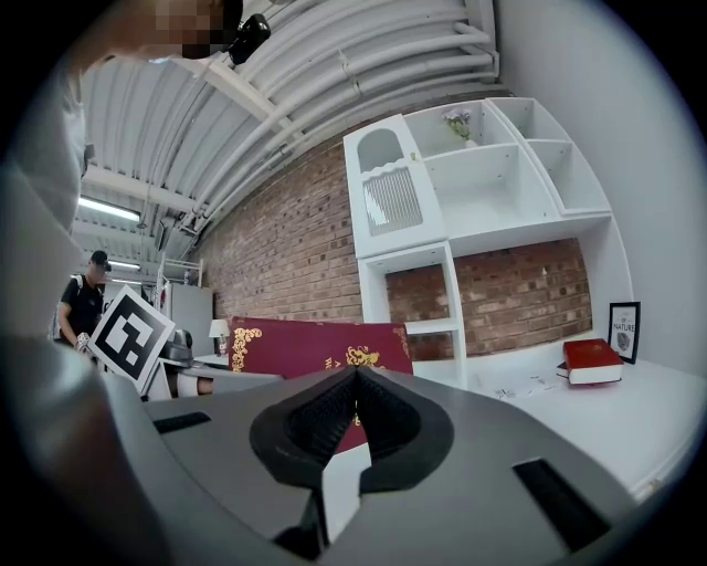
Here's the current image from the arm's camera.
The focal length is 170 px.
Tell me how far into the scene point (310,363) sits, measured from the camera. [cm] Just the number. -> 15.1
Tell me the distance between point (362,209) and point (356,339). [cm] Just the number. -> 52.1
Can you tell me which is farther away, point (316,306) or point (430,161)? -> point (316,306)
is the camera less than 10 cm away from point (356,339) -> Nope
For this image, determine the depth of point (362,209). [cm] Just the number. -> 57.3
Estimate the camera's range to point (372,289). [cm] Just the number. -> 57.7
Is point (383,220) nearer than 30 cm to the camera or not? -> Nope
